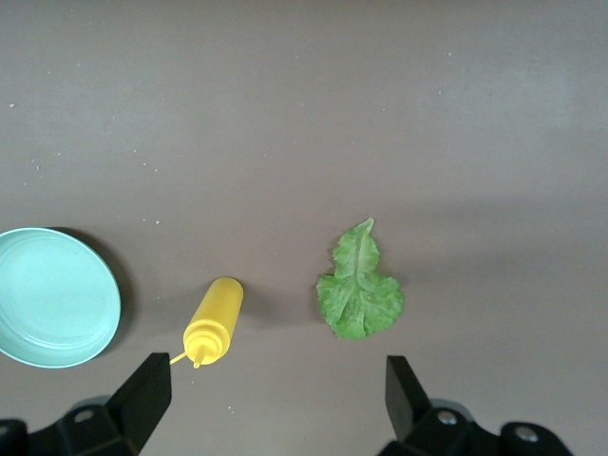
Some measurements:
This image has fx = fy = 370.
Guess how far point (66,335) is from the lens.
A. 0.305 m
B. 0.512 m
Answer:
B
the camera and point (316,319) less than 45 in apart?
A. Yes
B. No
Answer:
A
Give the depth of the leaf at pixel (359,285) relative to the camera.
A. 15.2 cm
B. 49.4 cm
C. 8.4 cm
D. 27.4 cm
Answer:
B
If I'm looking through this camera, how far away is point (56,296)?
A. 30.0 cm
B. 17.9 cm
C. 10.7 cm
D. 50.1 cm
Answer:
D
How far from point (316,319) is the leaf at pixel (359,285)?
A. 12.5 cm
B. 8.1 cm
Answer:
B
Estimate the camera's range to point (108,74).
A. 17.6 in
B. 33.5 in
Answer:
A
